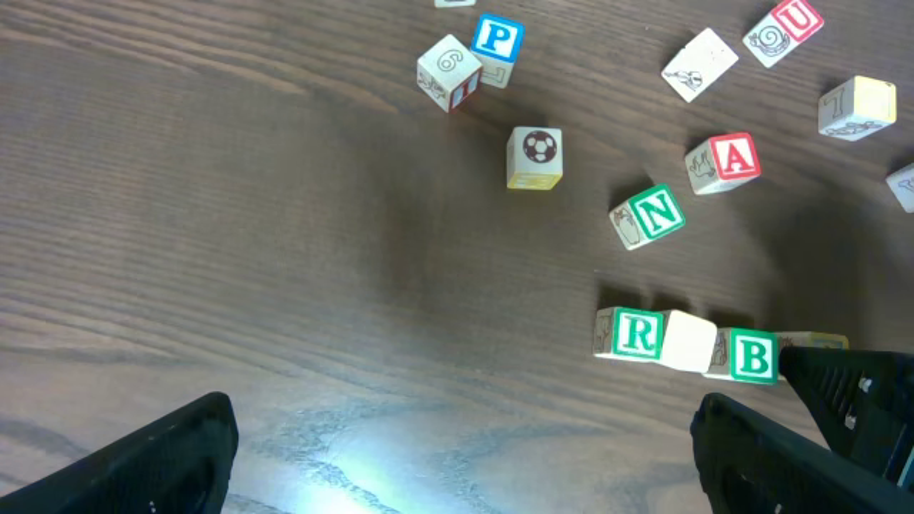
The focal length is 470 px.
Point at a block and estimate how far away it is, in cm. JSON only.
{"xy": [449, 69], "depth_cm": 28.9}
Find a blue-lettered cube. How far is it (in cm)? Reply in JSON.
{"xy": [500, 33], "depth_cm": 29.6}
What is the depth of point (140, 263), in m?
0.281
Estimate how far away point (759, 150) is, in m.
0.331
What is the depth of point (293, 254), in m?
0.289
